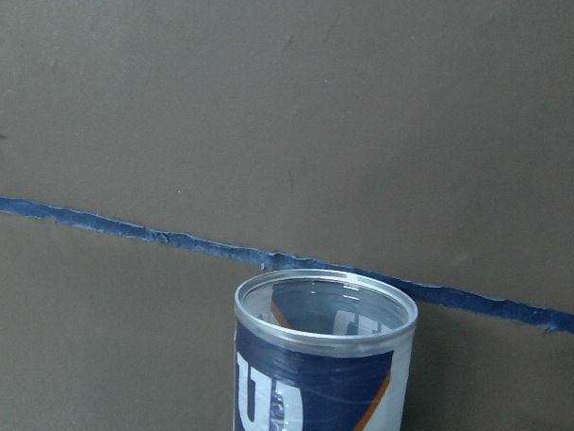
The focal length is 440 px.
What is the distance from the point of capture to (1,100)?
9.44 inches

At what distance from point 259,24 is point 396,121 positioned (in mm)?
79

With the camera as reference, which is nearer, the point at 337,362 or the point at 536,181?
the point at 337,362

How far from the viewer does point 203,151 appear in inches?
8.83

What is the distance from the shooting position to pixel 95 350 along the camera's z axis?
10.07 inches

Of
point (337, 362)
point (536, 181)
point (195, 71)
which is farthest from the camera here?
point (195, 71)

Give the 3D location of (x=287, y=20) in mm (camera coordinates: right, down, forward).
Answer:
(0, -92, 207)

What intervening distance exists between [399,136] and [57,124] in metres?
0.179

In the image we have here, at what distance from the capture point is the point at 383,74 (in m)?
0.203

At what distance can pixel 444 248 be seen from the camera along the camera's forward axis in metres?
0.210

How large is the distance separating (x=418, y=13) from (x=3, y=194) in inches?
9.45

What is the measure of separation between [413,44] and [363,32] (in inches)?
0.92

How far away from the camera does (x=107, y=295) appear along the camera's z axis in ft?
0.814

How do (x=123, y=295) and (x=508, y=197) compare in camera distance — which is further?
(x=123, y=295)

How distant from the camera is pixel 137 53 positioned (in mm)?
222

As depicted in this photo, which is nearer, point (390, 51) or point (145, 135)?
point (390, 51)

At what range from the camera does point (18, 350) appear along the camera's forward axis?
0.266 metres

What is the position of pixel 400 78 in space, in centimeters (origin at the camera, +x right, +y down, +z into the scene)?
(5.2, -6.3, 20.2)

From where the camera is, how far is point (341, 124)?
0.210m

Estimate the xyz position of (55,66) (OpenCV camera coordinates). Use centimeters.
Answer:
(-12.2, -7.8, 23.1)

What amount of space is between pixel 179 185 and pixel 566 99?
186 millimetres

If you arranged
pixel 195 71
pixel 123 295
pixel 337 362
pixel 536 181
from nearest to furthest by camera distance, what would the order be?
pixel 337 362 < pixel 536 181 < pixel 195 71 < pixel 123 295

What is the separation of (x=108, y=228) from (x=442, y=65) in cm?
18.9
